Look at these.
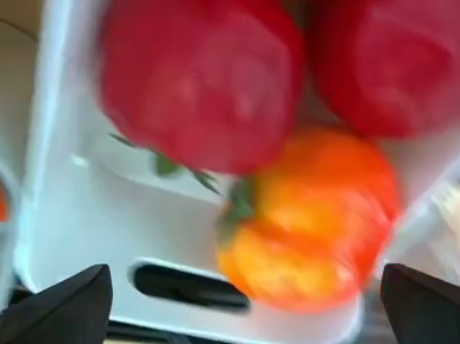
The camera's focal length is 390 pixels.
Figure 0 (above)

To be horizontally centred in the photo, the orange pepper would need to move left.
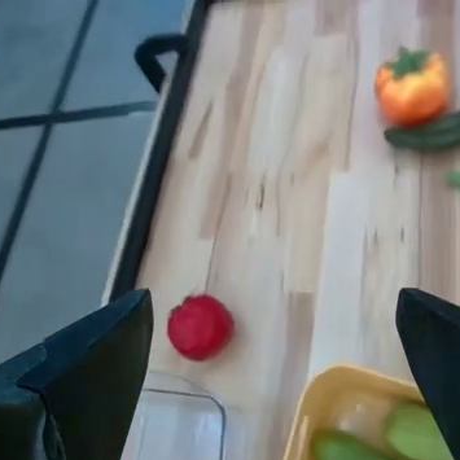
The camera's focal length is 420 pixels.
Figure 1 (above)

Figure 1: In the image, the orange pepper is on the right.
